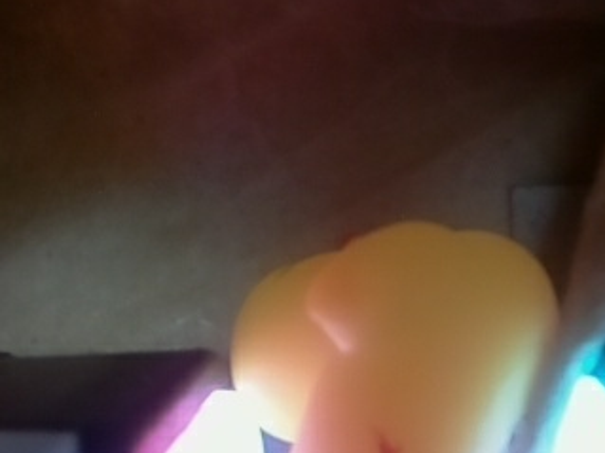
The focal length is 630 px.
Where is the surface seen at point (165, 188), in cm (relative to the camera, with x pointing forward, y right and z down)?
(6.8, -1.5, -0.4)

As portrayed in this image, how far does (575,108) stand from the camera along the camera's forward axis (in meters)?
0.07

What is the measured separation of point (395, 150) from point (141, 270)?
0.03 m

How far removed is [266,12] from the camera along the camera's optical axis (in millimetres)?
68

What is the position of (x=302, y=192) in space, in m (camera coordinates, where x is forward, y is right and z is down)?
(0.069, 0.000, -0.004)

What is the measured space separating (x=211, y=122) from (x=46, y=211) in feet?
0.06

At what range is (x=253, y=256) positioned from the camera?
68mm

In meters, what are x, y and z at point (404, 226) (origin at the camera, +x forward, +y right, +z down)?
(0.068, 0.011, 0.000)

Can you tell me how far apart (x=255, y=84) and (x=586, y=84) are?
39 millimetres

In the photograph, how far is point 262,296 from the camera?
0.07 metres

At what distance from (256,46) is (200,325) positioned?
0.100 feet

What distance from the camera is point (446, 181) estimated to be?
0.230 ft

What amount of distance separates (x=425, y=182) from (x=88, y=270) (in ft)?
0.12

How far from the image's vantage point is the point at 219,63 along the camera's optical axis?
6.8 cm

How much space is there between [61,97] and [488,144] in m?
0.05

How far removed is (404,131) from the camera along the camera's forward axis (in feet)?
0.23

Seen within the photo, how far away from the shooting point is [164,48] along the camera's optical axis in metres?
0.07

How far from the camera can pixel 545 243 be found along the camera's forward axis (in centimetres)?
6.9
